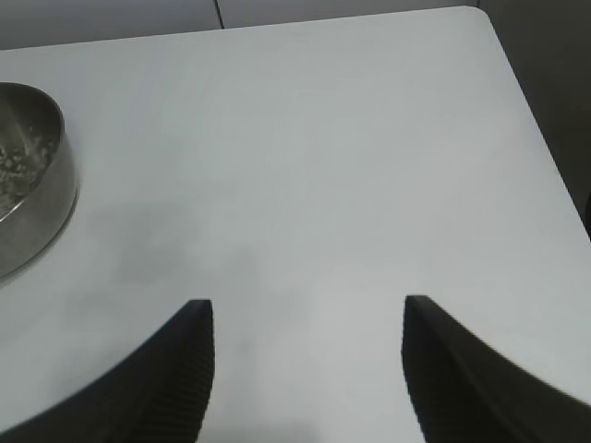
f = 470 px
- pixel (323, 28) depth value: 24.6 inches
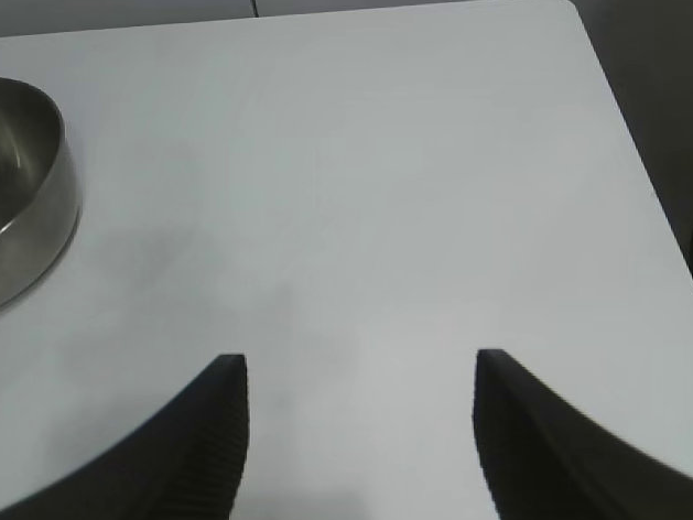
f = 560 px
- pixel (506, 171) depth value: 17.7 inches
